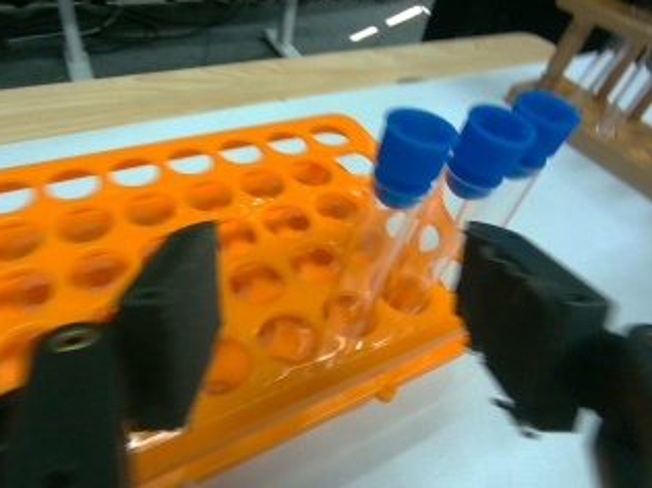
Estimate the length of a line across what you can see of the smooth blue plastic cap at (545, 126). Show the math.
True size ~ 1.9 cm
Opposite edges: (543, 166), (547, 92)
Apparent size = sqrt((547 - 543)**2 + (166 - 92)**2) = 74 px
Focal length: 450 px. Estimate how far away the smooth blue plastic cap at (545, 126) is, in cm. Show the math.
Distance from the camera = focal length * true size / apparent size = 450 * 1.9 / 74 = 11.6 cm
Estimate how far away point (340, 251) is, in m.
0.163
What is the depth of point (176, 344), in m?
0.072
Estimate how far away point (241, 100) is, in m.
0.353
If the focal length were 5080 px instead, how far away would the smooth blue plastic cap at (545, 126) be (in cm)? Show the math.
Distance from the camera = focal length * true size / apparent size = 5080 * 1.9 / 74 = 130.4 cm
